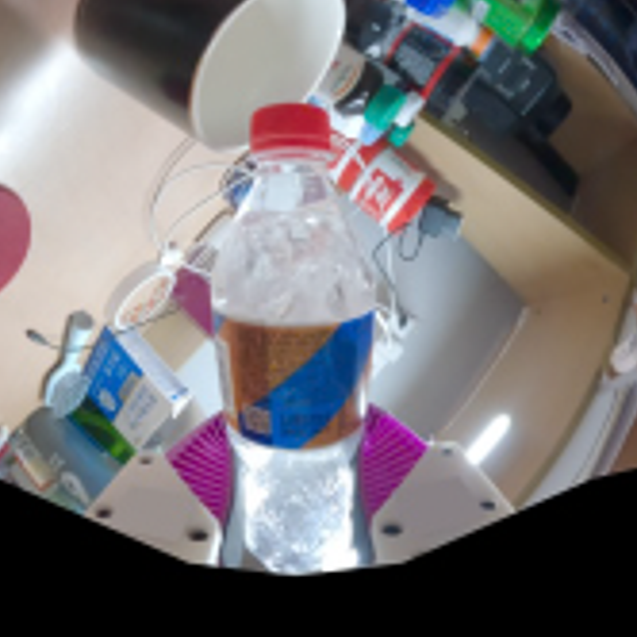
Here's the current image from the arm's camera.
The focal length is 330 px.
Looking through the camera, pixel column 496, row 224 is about 43.8 cm away.
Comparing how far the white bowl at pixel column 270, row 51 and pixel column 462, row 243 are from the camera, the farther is pixel column 462, row 243.
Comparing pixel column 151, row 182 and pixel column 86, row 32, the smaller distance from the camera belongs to pixel column 86, row 32.
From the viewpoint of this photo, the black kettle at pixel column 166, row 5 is 6.7 cm away.
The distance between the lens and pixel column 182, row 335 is 51.1 cm.
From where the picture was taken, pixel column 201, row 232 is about 38.9 cm away.
